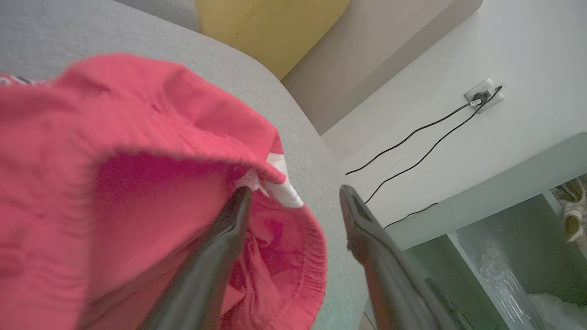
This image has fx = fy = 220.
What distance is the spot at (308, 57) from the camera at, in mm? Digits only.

717

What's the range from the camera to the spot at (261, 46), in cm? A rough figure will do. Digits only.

61

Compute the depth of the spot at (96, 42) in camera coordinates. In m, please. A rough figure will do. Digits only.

0.19

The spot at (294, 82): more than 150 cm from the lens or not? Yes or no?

No.

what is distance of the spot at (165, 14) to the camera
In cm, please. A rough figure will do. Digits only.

46

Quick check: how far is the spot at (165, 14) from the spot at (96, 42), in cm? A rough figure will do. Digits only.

36

